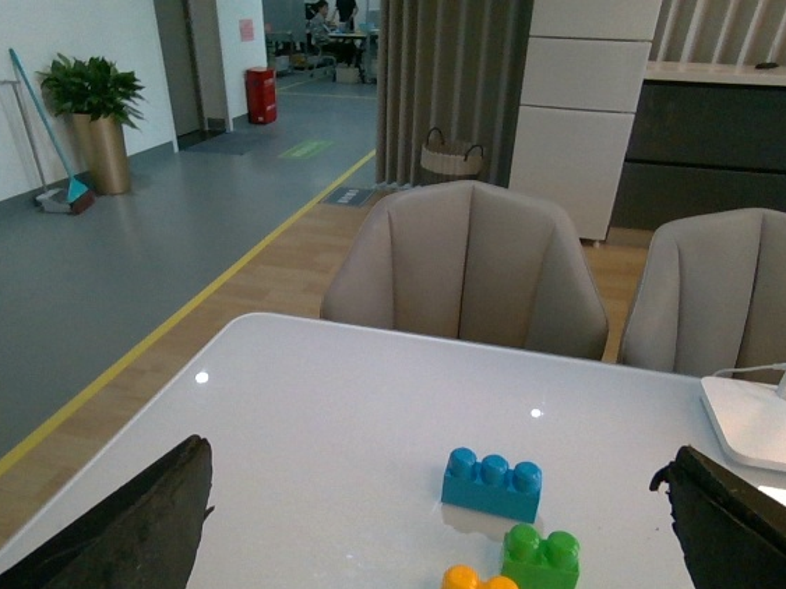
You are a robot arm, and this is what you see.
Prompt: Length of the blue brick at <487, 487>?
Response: about 9.3 centimetres

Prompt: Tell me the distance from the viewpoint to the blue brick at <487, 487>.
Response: about 54.5 centimetres

